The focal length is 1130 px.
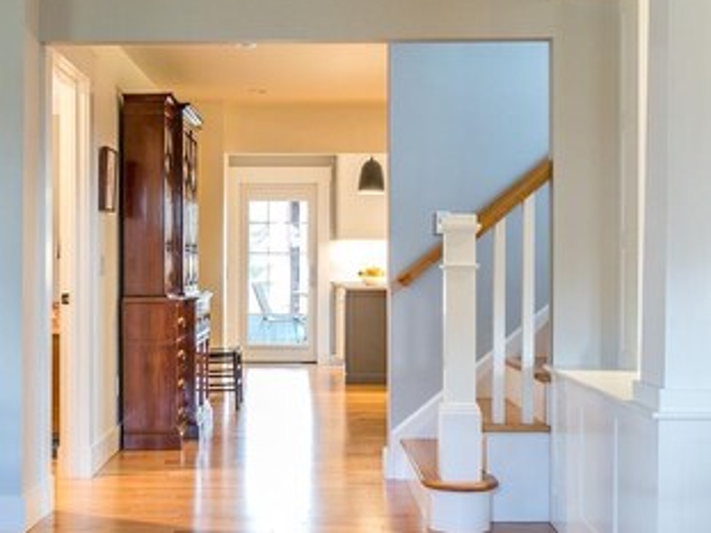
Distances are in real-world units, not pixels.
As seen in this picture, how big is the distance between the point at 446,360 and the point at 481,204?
5.08 ft

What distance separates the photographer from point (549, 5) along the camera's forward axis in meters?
4.91

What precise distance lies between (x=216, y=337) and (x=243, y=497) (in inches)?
203

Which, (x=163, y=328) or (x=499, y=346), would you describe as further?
(x=163, y=328)

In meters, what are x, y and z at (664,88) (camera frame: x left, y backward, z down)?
(-0.91, -3.39, -0.52)

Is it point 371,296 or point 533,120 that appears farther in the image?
point 371,296

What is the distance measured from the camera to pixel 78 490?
550 centimetres

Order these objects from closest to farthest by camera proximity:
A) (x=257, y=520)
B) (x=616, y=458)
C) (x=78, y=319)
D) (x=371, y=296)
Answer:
(x=616, y=458) → (x=257, y=520) → (x=78, y=319) → (x=371, y=296)

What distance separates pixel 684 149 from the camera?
3360 millimetres

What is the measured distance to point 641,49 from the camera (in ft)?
15.5

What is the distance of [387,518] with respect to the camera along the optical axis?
16.2 feet

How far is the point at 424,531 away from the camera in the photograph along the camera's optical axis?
15.4 feet

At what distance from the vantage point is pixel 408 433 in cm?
595

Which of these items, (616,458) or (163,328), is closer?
(616,458)

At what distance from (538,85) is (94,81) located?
239 centimetres

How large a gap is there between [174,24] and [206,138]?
18.0 ft

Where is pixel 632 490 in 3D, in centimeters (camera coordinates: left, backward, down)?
(-88, -363, 72)

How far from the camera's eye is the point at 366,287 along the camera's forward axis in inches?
436

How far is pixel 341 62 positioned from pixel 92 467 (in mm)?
3748

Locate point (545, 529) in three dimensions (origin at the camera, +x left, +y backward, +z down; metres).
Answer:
(-0.80, -4.79, 1.11)

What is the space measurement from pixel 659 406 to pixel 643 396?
15 centimetres

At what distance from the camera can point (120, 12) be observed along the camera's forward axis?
489cm

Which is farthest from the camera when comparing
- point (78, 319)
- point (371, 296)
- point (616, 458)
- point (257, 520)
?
point (371, 296)
